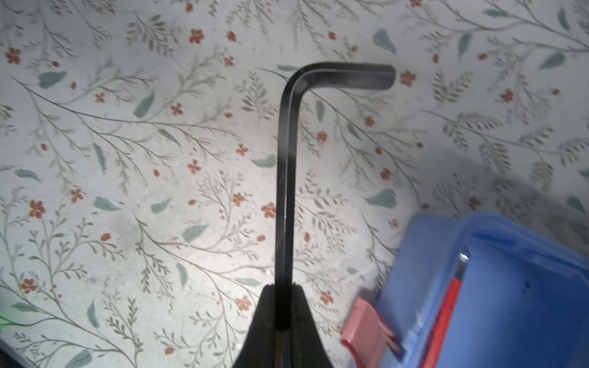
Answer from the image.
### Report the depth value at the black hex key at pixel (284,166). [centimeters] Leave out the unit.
8.5

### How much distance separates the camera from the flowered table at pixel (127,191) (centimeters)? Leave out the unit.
22.5

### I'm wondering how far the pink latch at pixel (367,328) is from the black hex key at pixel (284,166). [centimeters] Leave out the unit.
19.0

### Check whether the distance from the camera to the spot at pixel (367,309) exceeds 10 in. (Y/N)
N

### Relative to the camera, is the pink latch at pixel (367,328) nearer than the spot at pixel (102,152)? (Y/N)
Y

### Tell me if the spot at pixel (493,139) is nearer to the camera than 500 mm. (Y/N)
Y

